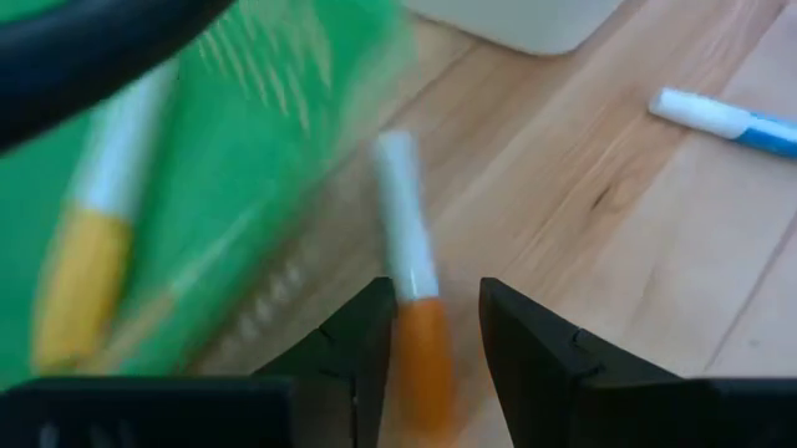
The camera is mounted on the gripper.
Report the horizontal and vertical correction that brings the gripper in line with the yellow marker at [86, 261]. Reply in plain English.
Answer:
Relative to where the gripper currently aims, the yellow marker at [86, 261] lies 3.6 in left and 0.5 in up.
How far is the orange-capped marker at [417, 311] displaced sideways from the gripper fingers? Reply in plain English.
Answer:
The sideways correction needed to align the end effector with the orange-capped marker at [417, 311] is 0.2 in left.
